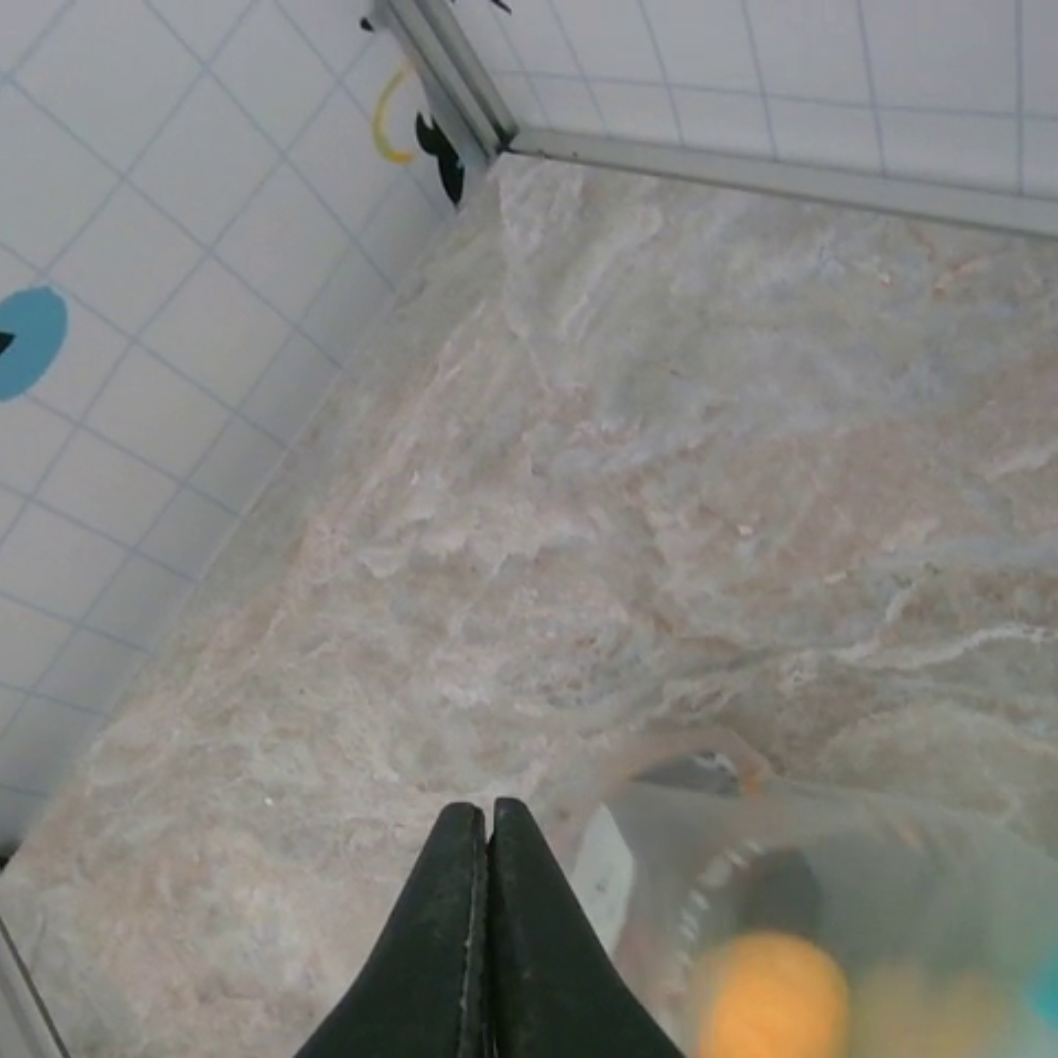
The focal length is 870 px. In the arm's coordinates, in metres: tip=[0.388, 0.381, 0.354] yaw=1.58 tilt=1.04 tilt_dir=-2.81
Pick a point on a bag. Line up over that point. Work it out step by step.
Bag: pixel (900, 884)
Going straight down, the gripper lands at: (871, 957)
Error right in the picture ≈ 0.015 m
Error up in the picture ≈ 0.027 m
Picture right, in the arm's axes = (cos(yaw), sin(yaw)) = (cos(1.58), sin(1.58)) = (-0.009, 1.000)
Picture up, in the arm's axes = (-sin(yaw), cos(yaw)) = (-1.000, -0.009)
Move = error right × picture right + error up × picture up = 0.015 × (-0.009, 1.000) + 0.027 × (-1.000, -0.009) = (-0.027, 0.015) m
Goal = tip + move = (0.388, 0.381) + (-0.027, 0.015) = (0.361, 0.396) m
Length of the move = √((-0.027)² + 0.015²) = 0.031 m
Lined up before moving (within 0.02 m)? 0.031 ≥ 0.02, so no
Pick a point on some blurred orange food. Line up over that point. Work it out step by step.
Blurred orange food: pixel (774, 997)
Going straight down, the gripper lands at: (871, 957)
Error right in the picture ≈ -0.026 m
Error up in the picture ≈ -0.014 m
Picture right, in the arm's axes = (cos(yaw), sin(yaw)) = (cos(1.58), sin(1.58)) = (-0.009, 1.000)
Picture up, in the arm's axes = (-sin(yaw), cos(yaw)) = (-1.000, -0.009)
Move = error right × picture right + error up × picture up = -0.026 × (-0.009, 1.000) + (-0.014) × (-1.000, -0.009) = (0.014, -0.026) m
Goal = tip + move = (0.388, 0.381) + (0.014, -0.026) = (0.402, 0.355) m
Length of the move = √(0.014² + (-0.026)²) = 0.030 m
Lined up before moving (within 0.02 m)? 0.030 ≥ 0.02, so no
